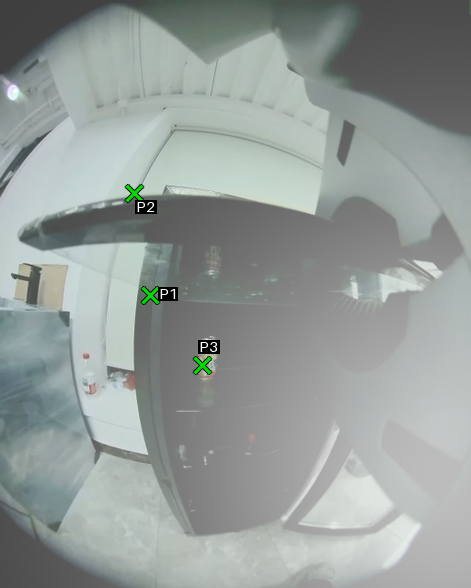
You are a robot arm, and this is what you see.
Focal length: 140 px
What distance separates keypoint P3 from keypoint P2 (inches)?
39.9 in or so.

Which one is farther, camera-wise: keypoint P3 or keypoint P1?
keypoint P3

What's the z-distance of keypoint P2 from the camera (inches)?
The depth is 25.0 in.

